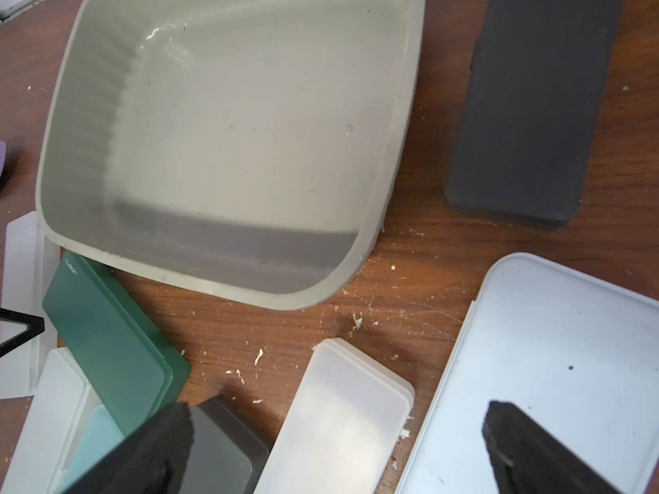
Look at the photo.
Depth estimate for the spot at (45,93), please. Reply in plain English.
=> It's about 45.0 centimeters away.
From this vantage point, how far off is the spot at (353,173)? Reply in plain English.
=> I'd say 23.8 centimeters.
i need the depth for the spot at (486,64)
Reply in plain English.
=> Close to 19.2 centimeters.
What depth would a depth sensor at the camera report for the spot at (474,465)? Reply in plain English.
=> It's 16.7 centimeters away.
the depth at the spot at (520,290)? Reply in plain English.
=> 16.9 centimeters from the camera.
